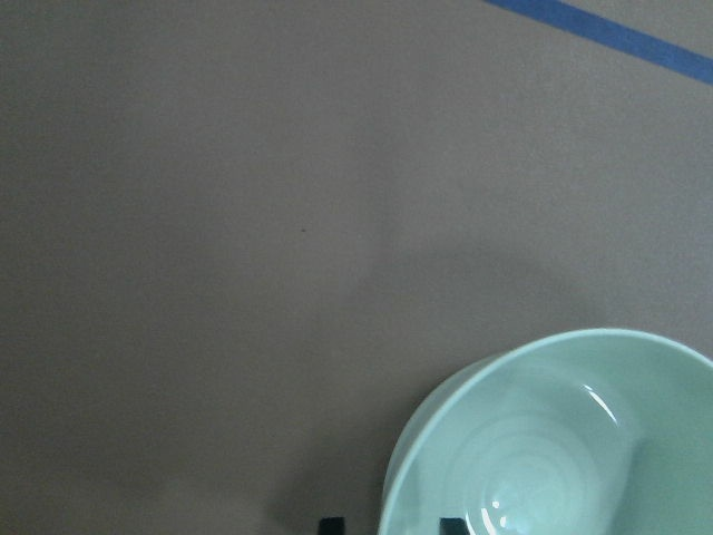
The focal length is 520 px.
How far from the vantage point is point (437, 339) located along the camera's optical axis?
0.20m

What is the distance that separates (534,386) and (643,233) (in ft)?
0.26

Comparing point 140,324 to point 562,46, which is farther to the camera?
point 562,46

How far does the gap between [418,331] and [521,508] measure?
0.08m

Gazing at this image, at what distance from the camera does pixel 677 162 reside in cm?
21.7

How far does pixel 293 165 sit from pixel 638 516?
183 mm

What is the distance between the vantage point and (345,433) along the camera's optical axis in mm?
191

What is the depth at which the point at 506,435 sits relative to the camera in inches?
7.61

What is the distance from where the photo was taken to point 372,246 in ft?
0.63

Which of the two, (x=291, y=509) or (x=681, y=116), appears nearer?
(x=291, y=509)

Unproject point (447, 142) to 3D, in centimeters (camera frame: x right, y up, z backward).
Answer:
(3.5, 5.0, -20.0)

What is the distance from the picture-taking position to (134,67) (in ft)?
0.61

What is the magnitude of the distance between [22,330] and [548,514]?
0.651 ft

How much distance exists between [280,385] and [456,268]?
0.260 feet

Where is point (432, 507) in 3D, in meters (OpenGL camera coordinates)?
(0.027, -0.085, -0.186)

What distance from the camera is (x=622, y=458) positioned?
197mm

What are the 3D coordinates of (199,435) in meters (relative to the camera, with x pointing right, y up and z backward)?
(-0.055, -0.058, -0.183)

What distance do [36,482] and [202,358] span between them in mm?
68

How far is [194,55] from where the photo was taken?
0.612 ft

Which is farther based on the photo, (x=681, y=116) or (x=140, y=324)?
(x=681, y=116)

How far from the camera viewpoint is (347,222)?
0.19m
